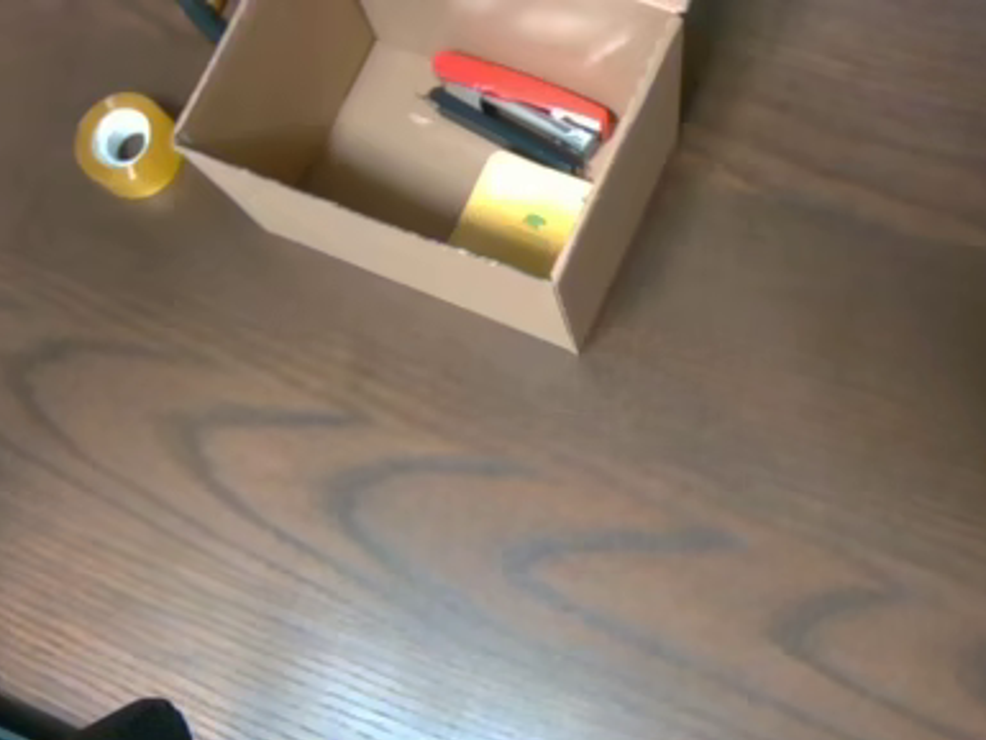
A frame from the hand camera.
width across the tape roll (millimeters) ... 59
